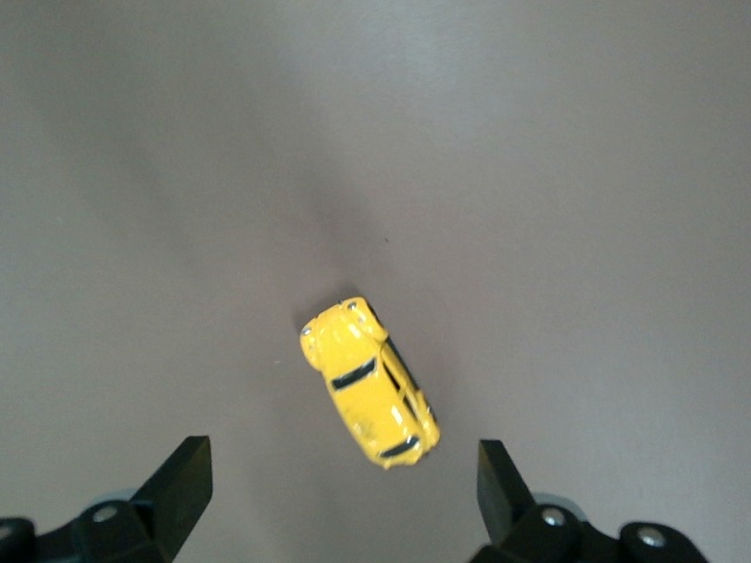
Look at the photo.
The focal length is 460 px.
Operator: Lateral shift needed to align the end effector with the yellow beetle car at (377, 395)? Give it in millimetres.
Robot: Estimate: 11 mm to the right.
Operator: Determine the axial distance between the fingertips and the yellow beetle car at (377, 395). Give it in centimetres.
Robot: 8.0 cm ahead.
